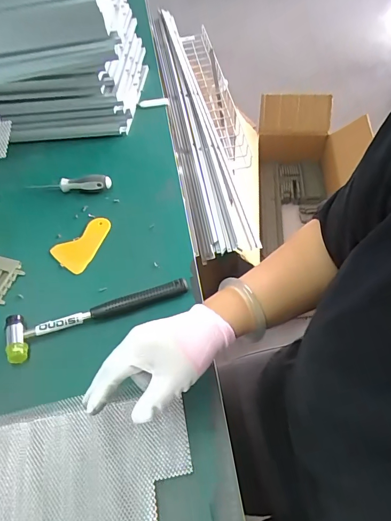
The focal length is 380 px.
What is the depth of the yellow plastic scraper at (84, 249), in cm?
60.1
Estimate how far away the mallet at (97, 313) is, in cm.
51.7
